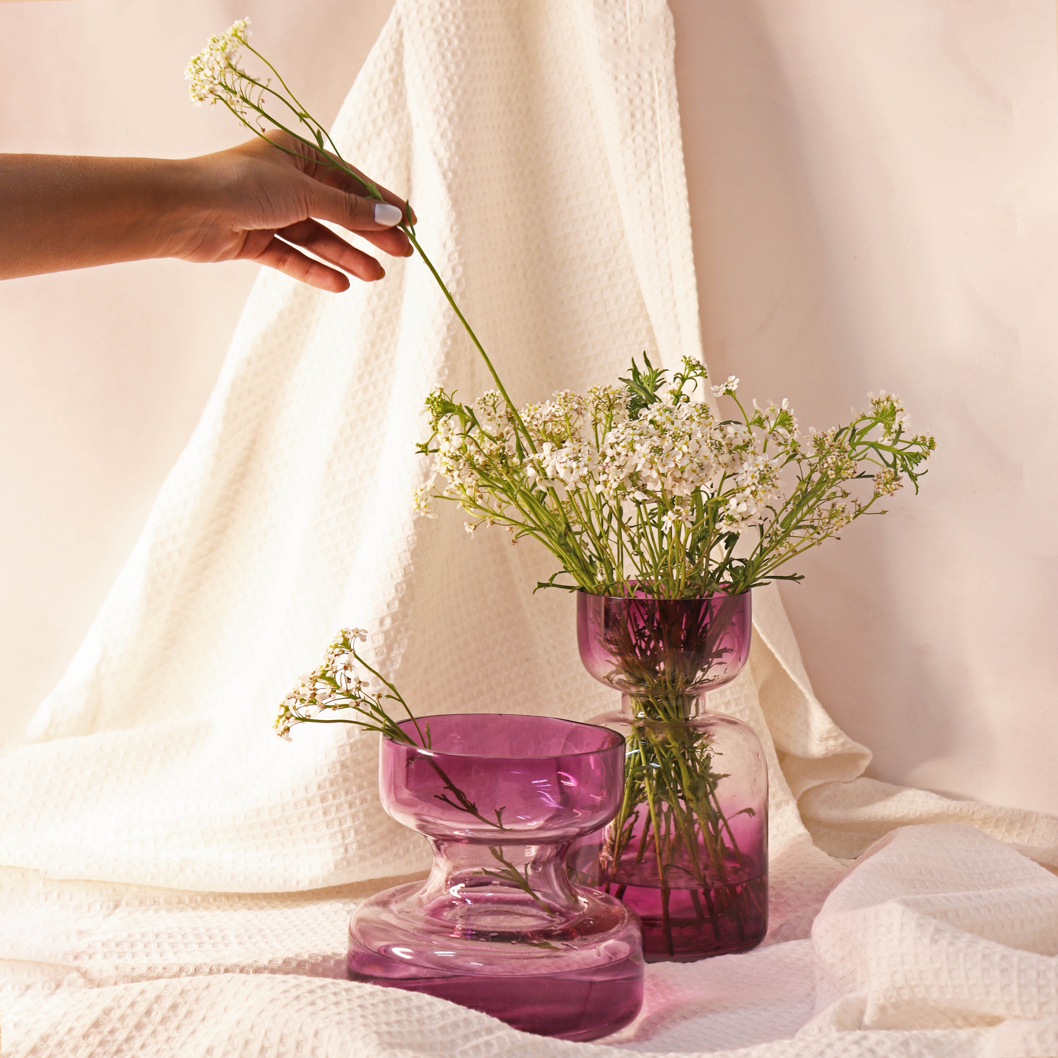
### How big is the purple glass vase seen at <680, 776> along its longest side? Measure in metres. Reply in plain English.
Judging from the image, the purple glass vase seen at <680, 776> is about 0.250 m long.

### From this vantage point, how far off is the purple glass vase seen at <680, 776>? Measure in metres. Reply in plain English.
The estimated depth of the purple glass vase seen at <680, 776> from the camera is 1.149 m.

